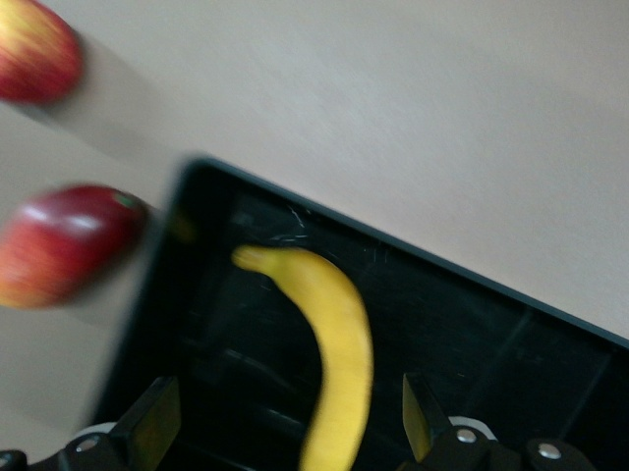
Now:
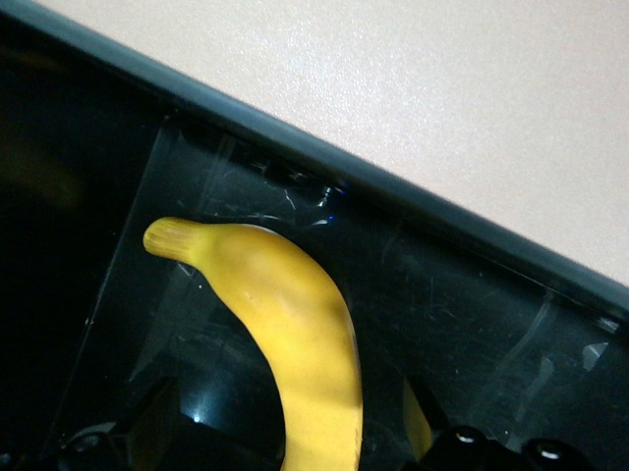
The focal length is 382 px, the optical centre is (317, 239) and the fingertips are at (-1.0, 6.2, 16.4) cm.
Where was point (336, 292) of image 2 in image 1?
[356, 291]
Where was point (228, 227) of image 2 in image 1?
[285, 250]
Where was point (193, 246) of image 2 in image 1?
[265, 263]
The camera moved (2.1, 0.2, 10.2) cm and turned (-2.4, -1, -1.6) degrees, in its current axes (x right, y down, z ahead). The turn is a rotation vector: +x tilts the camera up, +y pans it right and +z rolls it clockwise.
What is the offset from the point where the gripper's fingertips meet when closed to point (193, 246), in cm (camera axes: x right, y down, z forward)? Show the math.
Same point in image 1: (265, 263)
Lens distortion: small
Without the rotation = (265, 263) rotated by (2.4, 1, 1.6) degrees = (271, 246)
Shift in x = 271 - 193 = 78 px
Pixels from centre = 271 - 317 = -46 px
Depth = (focal length × move right - pixels from centre × move ahead) / shift = (382 × 2.1 - (-46) × 10.2) / 78 = (802.2 - (-469.2)) / 78 = 1271.4 / 78 = 16.3 cm
Right of the camera = (x - centre x) × depth / focal length = (193 - 317) × 16.3 / 382 = -5.3 cm
Down from the camera = (y - centre y) × depth / focal length = (246 - 239) × 16.3 / 382 = 0.3 cm
Offset = (right, down, depth) - fingertips = (-5.3, 0.3, 16.3) - (-1.0, 6.2, 16.4) = (-4.3, -5.9, -0.1) cm
Between the fingers? no
